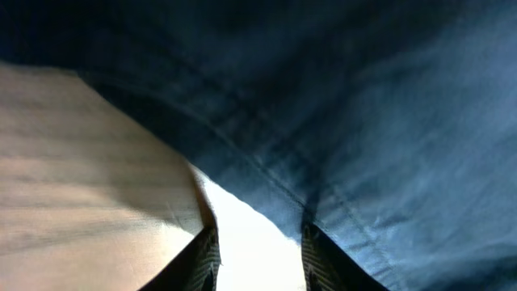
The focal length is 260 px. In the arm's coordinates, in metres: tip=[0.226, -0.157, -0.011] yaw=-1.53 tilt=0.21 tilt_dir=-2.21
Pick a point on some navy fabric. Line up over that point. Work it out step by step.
Navy fabric: pixel (340, 100)
Going straight down, the gripper lands at: (256, 229)
Error right in the image: about 0.025 m
Error up in the image: about 0.049 m
Image right, in the arm's axes = (cos(yaw), sin(yaw)) = (cos(-1.53), sin(-1.53)) = (0.041, -0.999)
Image up, in the arm's axes = (-sin(yaw), cos(yaw)) = (0.999, 0.041)
Move = error right * image right + error up * image up = 0.025 * (0.041, -0.999) + 0.049 * (0.999, 0.041) = (0.050, -0.023) m
Goal = tip + move = (0.226, -0.157) + (0.050, -0.023) = (0.276, -0.180) m
Distance to move = sqrt(0.050^2 + (-0.023)^2) = 0.055 m
Lined up to begin with (within 0.02 m)? 0.055 >= 0.02, so no
